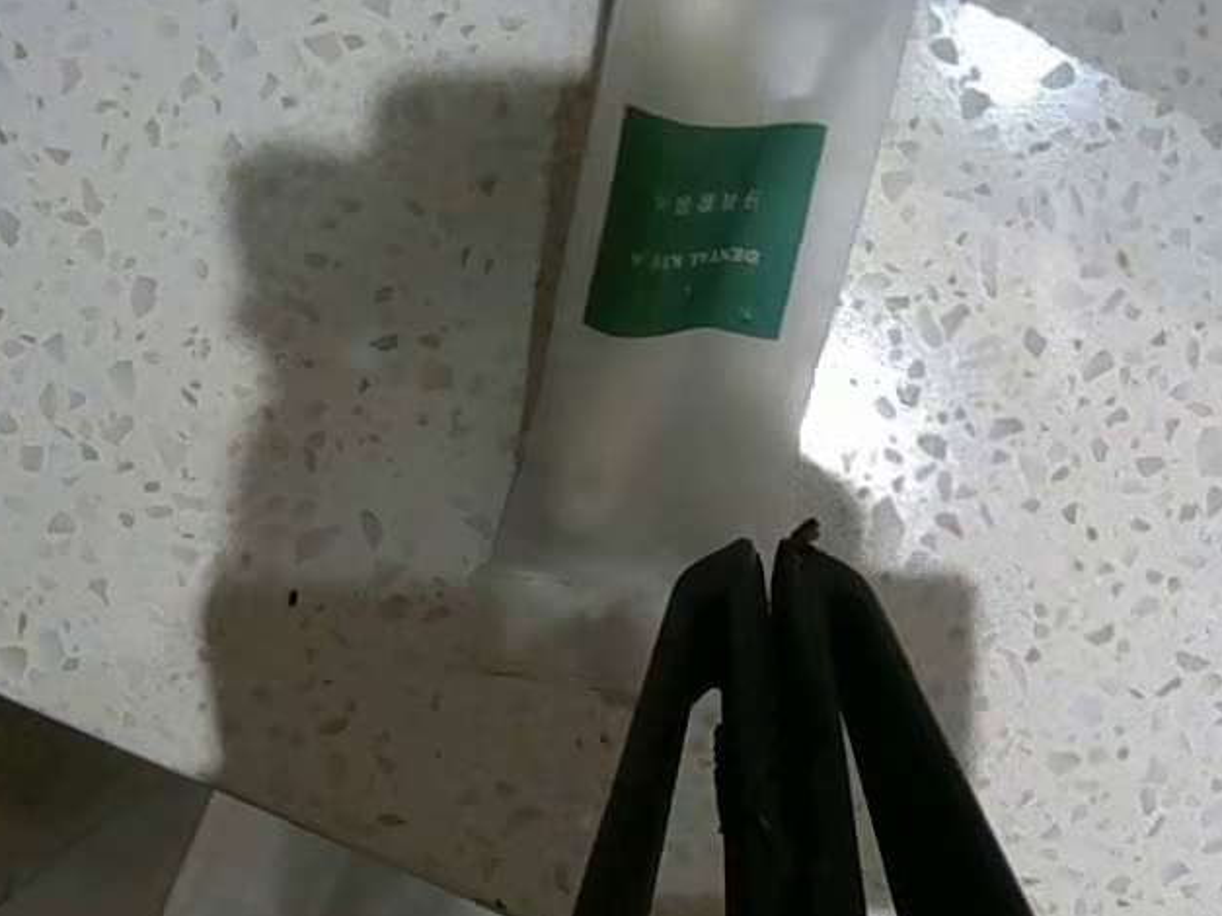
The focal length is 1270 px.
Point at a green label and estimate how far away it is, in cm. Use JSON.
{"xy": [708, 225], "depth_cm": 15.7}
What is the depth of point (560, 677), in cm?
19.6
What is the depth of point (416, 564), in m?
0.193
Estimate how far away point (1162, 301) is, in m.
0.185
